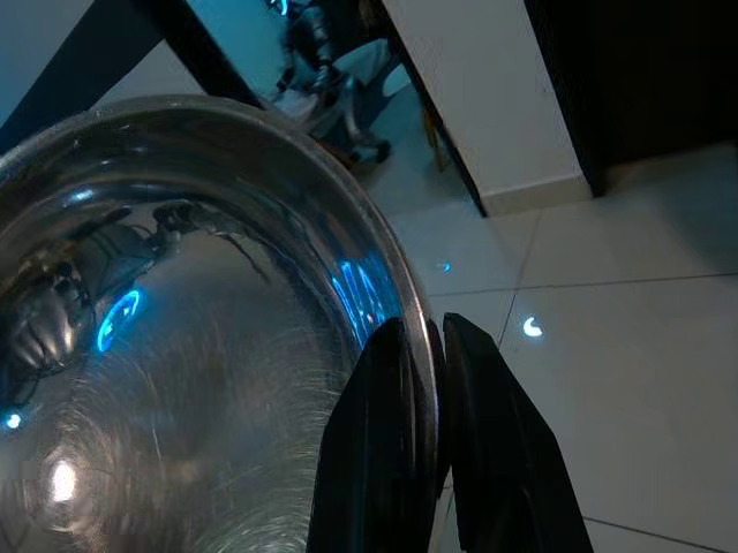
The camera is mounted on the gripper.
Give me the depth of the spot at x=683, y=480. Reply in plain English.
The spot at x=683, y=480 has a depth from the camera of 30.6 in.

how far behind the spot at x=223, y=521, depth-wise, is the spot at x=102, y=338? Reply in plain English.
From the viewpoint, the spot at x=102, y=338 is farther than the spot at x=223, y=521 by approximately 1.2 in.

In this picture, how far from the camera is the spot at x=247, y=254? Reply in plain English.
The estimated depth of the spot at x=247, y=254 from the camera is 5.2 in.

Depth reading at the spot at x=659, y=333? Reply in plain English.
The depth of the spot at x=659, y=333 is 35.1 in.

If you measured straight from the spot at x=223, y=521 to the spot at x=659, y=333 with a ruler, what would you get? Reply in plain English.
The spot at x=223, y=521 and the spot at x=659, y=333 sit about 38.5 in from each other.

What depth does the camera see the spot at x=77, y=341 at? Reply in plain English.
Seen from the camera, the spot at x=77, y=341 lies at a depth of 5.8 in.

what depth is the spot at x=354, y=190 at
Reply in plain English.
The estimated depth of the spot at x=354, y=190 from the camera is 3.9 in.

